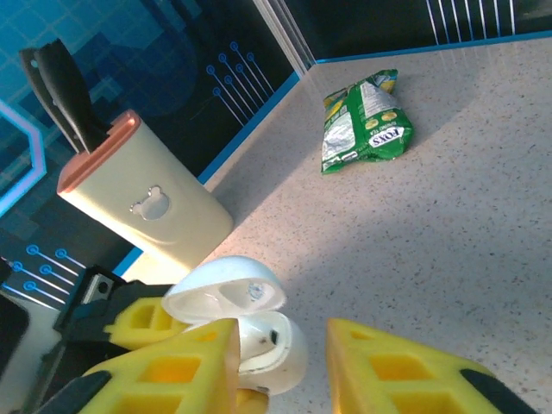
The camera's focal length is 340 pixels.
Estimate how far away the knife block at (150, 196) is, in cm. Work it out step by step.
Real size ≈ 12.1 cm
Edges: (113, 231), (183, 166)
Apparent size = √((183 - 113)² + (231 - 166)²) = 96 px
Depth = focal length · real size / apparent size = 340 · 12.1 / 96 = 42.9 cm
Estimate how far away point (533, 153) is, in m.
0.321
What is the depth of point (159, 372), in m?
0.071
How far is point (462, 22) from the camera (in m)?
0.496
